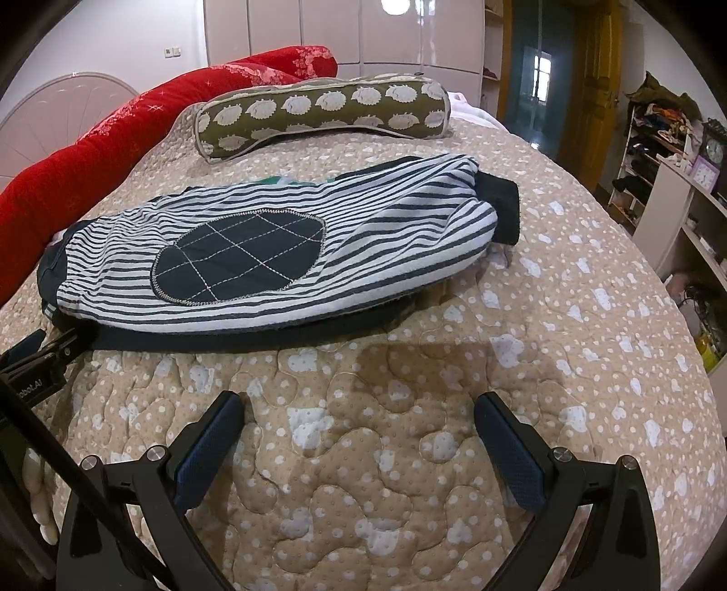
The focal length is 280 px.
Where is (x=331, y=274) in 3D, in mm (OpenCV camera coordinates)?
(-12, -17, 120)

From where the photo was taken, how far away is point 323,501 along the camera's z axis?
7.8cm

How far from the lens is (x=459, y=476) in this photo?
0.081 metres

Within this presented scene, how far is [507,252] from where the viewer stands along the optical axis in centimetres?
15.0

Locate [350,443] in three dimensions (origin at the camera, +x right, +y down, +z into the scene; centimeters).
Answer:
(-0.3, 4.6, 9.1)

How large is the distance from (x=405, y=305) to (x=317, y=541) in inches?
4.09

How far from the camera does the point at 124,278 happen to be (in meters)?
0.129

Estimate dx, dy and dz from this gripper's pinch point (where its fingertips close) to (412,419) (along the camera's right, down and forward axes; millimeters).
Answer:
(19, 3, -33)

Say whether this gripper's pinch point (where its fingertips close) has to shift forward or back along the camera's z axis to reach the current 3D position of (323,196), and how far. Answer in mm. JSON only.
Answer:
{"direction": "forward", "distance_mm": 44}

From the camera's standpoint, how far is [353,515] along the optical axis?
74 mm

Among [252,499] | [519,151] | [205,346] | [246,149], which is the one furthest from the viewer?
[246,149]

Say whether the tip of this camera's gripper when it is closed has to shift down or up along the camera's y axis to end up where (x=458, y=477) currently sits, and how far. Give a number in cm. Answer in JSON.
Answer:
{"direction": "down", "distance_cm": 2.1}

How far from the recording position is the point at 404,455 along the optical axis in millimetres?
88

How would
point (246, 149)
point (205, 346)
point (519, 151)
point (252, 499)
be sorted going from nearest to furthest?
point (252, 499) → point (205, 346) → point (519, 151) → point (246, 149)

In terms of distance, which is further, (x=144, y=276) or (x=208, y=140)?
(x=208, y=140)

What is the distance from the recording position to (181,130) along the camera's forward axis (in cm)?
42.2

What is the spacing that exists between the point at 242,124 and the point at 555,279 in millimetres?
410

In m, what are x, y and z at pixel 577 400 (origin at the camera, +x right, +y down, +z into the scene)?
(0.097, 0.039, 0.091)

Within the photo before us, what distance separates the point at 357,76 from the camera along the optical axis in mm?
1423

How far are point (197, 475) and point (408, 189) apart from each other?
0.163 m

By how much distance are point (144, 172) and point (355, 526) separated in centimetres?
62.9

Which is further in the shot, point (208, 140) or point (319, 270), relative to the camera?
point (208, 140)

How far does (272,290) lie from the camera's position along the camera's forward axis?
0.122m

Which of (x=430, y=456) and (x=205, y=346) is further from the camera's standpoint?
(x=205, y=346)

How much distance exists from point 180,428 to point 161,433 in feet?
0.035

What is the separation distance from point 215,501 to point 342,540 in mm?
48

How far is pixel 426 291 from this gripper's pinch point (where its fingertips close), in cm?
5.7
